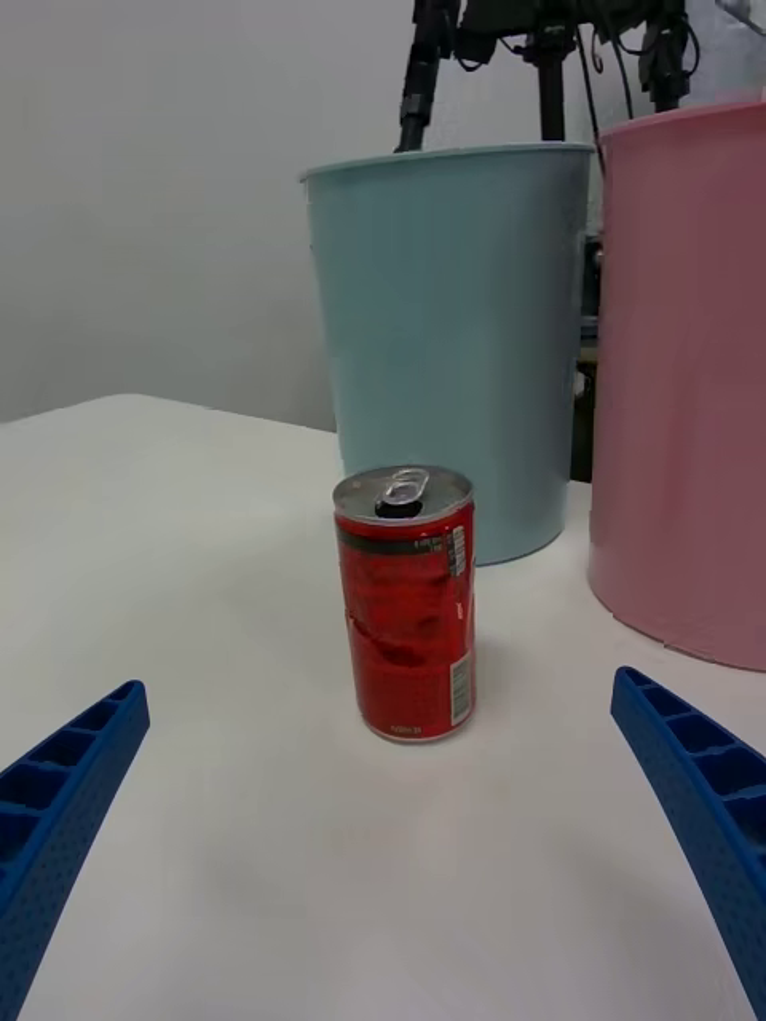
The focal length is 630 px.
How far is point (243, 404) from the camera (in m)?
1.71
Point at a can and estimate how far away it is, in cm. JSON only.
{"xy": [404, 600], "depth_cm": 22.2}
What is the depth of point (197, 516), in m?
0.48
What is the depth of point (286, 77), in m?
1.57
